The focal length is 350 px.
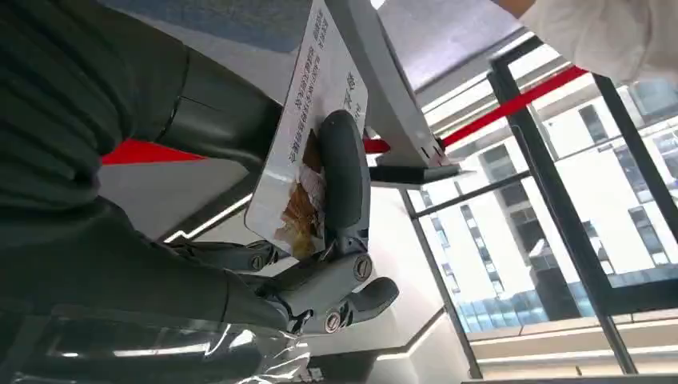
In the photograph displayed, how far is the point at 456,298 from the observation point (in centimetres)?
341.7

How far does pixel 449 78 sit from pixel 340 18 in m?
2.44

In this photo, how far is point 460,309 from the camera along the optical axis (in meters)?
3.41

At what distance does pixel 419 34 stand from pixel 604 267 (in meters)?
2.19

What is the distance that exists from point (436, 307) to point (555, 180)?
1535 mm

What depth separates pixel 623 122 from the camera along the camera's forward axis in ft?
7.89

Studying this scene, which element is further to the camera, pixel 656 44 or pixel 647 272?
pixel 647 272

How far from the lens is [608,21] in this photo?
0.52 meters

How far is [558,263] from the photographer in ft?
9.44

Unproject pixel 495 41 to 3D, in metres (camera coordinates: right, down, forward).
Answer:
(1.345, -1.326, 2.966)

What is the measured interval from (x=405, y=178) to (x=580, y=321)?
8.908 feet

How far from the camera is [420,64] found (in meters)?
2.84

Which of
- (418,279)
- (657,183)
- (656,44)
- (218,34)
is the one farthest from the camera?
(418,279)

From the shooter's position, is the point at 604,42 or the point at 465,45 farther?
the point at 465,45

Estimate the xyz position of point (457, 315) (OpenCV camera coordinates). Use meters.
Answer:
(1.161, 1.190, 3.386)

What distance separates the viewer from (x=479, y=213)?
3239 millimetres

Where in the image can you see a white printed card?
(308, 131)

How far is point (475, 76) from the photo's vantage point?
323.4 cm
